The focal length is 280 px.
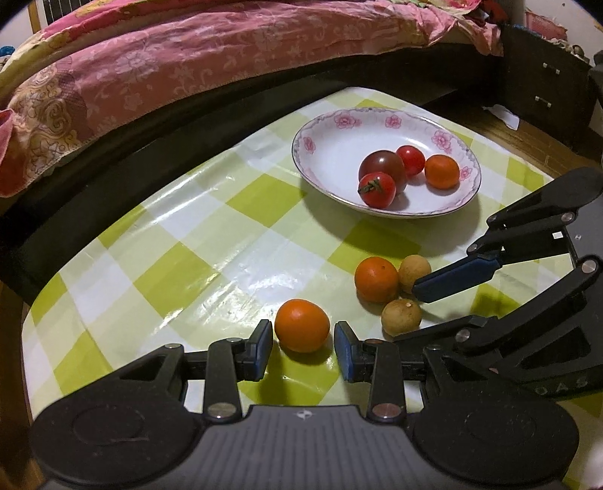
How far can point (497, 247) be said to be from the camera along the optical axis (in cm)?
12.5

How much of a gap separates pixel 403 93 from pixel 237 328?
57.4cm

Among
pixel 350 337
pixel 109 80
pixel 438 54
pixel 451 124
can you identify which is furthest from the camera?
pixel 438 54

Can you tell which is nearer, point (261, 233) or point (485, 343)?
point (485, 343)

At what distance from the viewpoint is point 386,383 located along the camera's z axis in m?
0.07

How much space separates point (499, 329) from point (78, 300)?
0.29 metres

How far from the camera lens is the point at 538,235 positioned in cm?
10.4

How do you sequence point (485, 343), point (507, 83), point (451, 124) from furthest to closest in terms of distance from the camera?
1. point (507, 83)
2. point (451, 124)
3. point (485, 343)

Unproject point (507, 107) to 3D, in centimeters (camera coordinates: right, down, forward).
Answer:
(103.1, -77.3, 97.8)

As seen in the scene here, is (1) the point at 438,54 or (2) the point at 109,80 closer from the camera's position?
(2) the point at 109,80

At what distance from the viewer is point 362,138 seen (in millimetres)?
289

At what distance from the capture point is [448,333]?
0.12 metres

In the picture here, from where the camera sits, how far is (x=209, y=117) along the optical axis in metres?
0.27

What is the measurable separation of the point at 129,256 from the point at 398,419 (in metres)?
0.24

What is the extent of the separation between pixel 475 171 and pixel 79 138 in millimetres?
379

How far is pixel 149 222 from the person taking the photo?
0.23m

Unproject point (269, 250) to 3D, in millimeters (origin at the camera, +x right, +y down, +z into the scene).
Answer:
(-26, -8, 214)

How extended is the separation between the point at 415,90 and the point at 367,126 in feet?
1.25

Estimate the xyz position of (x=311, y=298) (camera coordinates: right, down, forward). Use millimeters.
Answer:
(5, 26, 188)

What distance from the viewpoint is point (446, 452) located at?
3.9 cm

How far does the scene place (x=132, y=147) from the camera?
0.757 ft

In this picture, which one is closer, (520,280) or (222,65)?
(520,280)

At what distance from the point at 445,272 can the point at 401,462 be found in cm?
12.9
